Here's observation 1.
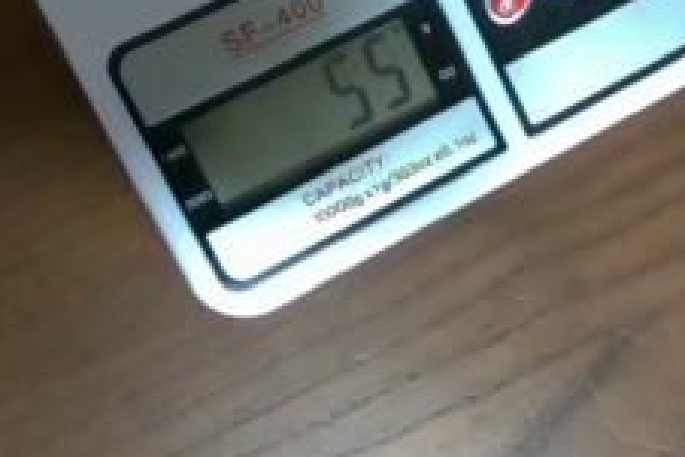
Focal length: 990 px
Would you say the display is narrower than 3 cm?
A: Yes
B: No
A
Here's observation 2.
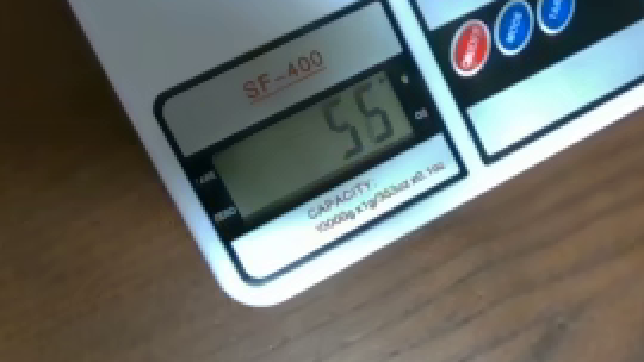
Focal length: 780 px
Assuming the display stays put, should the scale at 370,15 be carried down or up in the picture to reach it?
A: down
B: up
A
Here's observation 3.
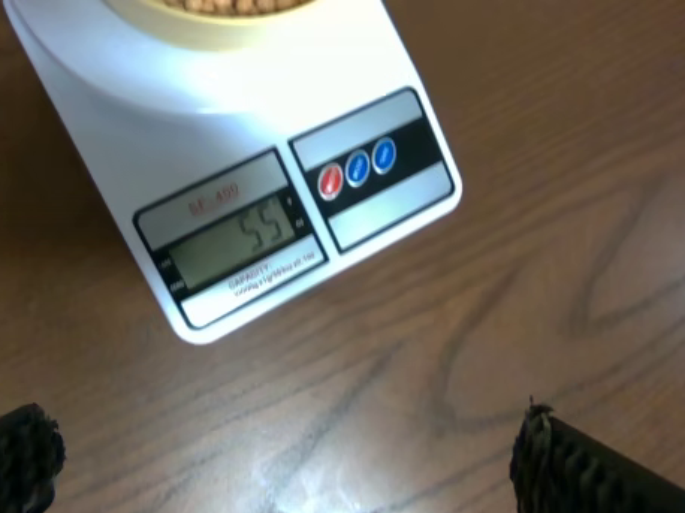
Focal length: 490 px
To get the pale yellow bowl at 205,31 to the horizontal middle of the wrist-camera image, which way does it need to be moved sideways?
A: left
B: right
B
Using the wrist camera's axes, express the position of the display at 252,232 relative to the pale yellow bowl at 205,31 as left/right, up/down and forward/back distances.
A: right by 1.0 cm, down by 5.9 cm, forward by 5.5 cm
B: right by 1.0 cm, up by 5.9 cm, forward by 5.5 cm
A
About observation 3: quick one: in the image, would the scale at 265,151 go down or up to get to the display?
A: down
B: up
A
